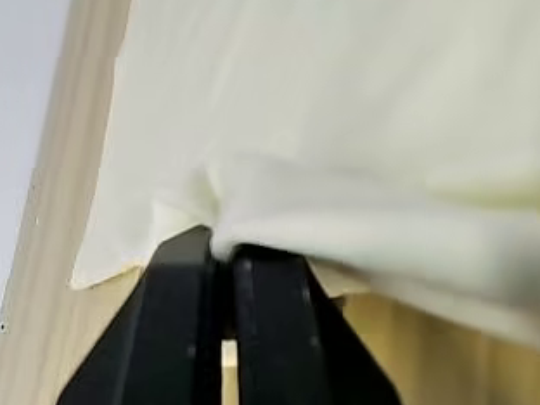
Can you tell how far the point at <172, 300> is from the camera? 3 in
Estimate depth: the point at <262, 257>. 3 in
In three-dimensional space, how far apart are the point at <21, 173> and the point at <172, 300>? 24 in
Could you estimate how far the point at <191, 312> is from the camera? 3 in
